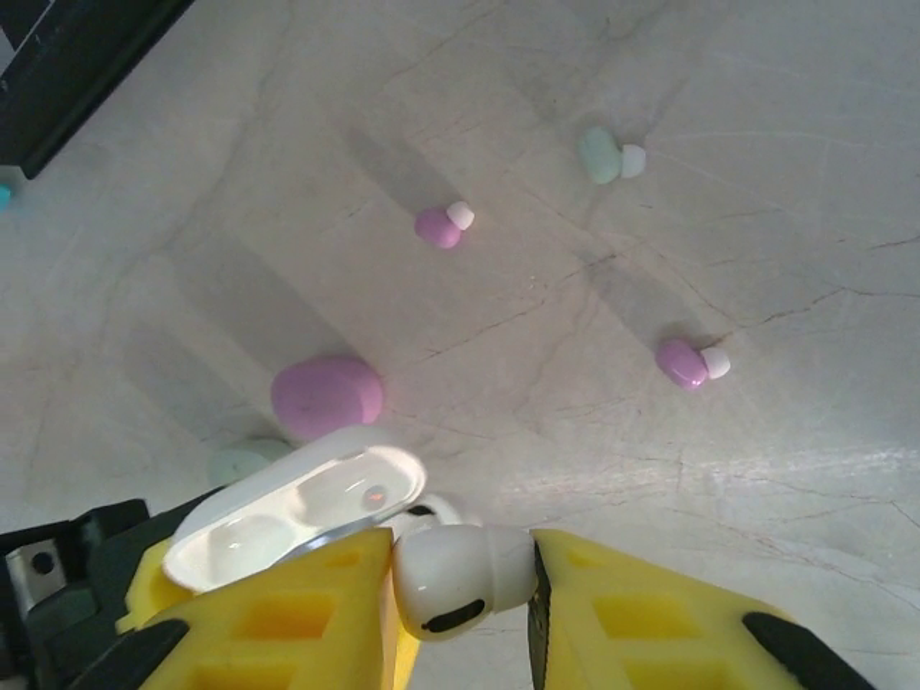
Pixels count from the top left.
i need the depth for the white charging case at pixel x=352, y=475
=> 0.114 m
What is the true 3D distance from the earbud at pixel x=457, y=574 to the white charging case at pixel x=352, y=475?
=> 0.040 m
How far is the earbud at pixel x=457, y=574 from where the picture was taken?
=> 0.080 m
